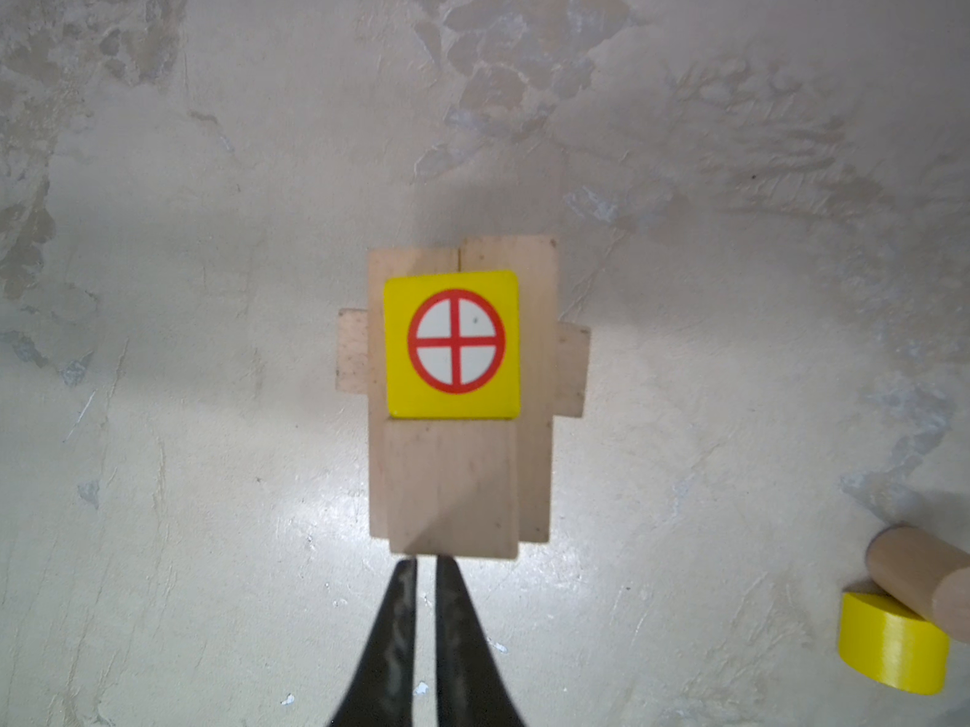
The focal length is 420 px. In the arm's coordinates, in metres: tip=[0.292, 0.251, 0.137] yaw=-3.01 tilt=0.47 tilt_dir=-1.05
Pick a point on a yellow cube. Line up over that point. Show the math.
Yellow cube: pixel (451, 315)
Spot straight below the gripper: (467, 448)
Offset right in the picture ≈ 0.008 m, after correcting for the viewing angle (in raw pixels, the point is left of the landing spot)
Offset up in the picture ≈ 0.057 m
Picture right, in the arm's axes = (cos(yaw), sin(yaw)) = (cos(-3.01), sin(-3.01)) = (-0.991, -0.131)
Picture up, in the arm's axes = (-sin(yaw), cos(yaw)) = (0.131, -0.991)
Move = offset right * picture right + offset up * picture up = 0.008 * (-0.991, -0.131) + 0.057 * (0.131, -0.991) = (0.000, -0.058) m
New position = tip + move = (0.292, 0.251) + (0.000, -0.058) = (0.292, 0.193) m
Distance to move = sqrt(0.000^2 + (-0.058)^2) = 0.058 m
Lined up before moving (within 0.02 m)? 0.058 >= 0.02, so no
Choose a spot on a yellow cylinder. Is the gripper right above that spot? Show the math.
Yellow cylinder: pixel (898, 648)
Spot straight below the gripper: (467, 448)
Offset right in the picture ≈ 0.181 m
Offset up in the picture ≈ -0.069 m
Picture right, in the arm's axes = (cos(yaw), sin(yaw)) = (cos(-3.01), sin(-3.01)) = (-0.991, -0.131)
Picture up, in the arm's axes = (-sin(yaw), cos(yaw)) = (0.131, -0.991)
Move = offset right * picture right + offset up * picture up = 0.181 * (-0.991, -0.131) + (-0.069) * (0.131, -0.991) = (-0.188, 0.045) m
New position = tip + move = (0.292, 0.251) + (-0.188, 0.045) = (0.104, 0.296) m
Distance to move = sqrt((-0.188)^2 + 0.045^2) = 0.193 m
Lined up (within 0.02 m)? 0.193 >= 0.02, so no
